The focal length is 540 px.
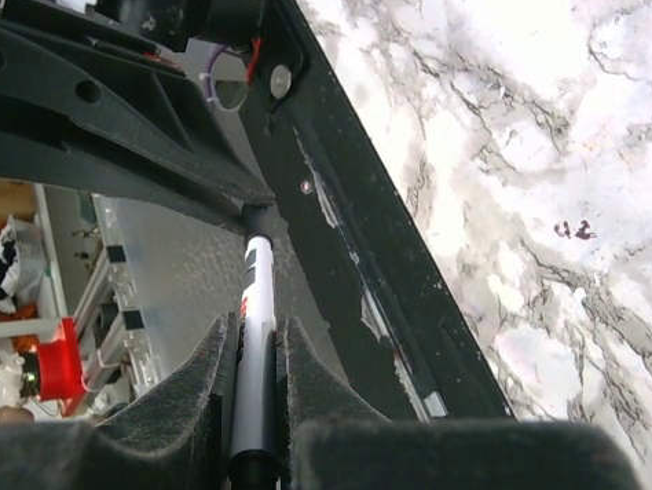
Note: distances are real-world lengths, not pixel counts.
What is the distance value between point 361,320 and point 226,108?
0.286 m

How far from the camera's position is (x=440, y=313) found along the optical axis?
36.7cm

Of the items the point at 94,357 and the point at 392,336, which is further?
the point at 94,357

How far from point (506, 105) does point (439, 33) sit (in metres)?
0.074

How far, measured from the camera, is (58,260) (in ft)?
6.795

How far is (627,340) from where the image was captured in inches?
10.95

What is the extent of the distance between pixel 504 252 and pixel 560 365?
0.232 ft

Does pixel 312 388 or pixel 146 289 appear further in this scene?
pixel 146 289

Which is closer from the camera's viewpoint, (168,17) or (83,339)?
(168,17)

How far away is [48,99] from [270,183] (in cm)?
32.2

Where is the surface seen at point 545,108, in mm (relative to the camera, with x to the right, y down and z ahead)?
(120, -75, 307)

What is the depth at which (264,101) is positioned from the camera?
0.511 m

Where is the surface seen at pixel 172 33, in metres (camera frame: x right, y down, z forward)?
(-0.129, -0.177, 0.445)

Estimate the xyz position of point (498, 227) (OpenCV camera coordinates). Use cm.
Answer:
(10.3, -1.0, 33.1)

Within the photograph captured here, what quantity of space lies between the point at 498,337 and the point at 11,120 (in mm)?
282

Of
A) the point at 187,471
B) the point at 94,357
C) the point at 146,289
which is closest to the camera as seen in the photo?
the point at 187,471

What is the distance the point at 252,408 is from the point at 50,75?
152 millimetres

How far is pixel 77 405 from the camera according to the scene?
3.200 feet

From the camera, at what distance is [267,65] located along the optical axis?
19.74 inches

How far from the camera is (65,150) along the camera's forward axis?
7.98 inches

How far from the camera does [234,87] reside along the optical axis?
0.555 m

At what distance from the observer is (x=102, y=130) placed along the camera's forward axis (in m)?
0.201

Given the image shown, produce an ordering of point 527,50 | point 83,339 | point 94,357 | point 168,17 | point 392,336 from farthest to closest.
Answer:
1. point 83,339
2. point 94,357
3. point 168,17
4. point 392,336
5. point 527,50
